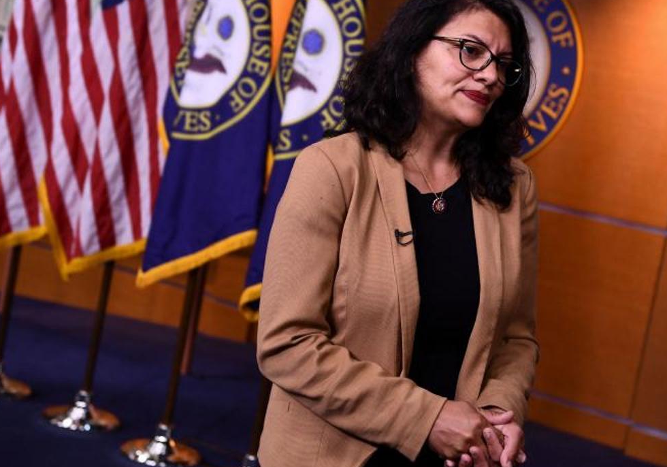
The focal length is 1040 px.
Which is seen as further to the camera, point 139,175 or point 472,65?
point 139,175

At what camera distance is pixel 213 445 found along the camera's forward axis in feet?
15.1

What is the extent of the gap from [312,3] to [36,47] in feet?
4.69

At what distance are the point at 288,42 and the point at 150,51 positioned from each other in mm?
731

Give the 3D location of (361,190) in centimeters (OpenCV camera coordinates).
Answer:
(4, -7, 163)

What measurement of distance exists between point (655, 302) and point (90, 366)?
9.77 feet

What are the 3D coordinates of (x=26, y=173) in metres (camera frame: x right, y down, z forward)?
(-1.41, -0.27, 4.75)

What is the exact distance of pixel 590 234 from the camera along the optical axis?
230 inches

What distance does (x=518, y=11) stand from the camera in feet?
5.78

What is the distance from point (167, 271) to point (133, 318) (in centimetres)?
268

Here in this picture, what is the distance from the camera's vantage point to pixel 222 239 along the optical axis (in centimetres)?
424

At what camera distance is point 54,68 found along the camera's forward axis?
4.70m

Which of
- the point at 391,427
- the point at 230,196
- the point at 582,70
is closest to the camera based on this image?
the point at 391,427

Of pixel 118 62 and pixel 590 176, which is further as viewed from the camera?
pixel 590 176

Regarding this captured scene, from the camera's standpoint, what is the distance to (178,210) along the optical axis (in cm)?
430

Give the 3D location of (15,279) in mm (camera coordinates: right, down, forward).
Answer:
(-1489, 215, 4837)

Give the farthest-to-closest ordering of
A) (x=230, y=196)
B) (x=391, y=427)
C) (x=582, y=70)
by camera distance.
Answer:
1. (x=582, y=70)
2. (x=230, y=196)
3. (x=391, y=427)

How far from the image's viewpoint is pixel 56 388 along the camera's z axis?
16.4 feet

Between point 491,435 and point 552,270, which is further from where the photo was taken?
point 552,270

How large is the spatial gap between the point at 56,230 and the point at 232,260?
2131 millimetres

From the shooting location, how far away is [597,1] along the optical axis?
5.79m

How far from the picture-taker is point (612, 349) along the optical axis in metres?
5.80

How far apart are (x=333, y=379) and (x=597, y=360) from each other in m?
4.55
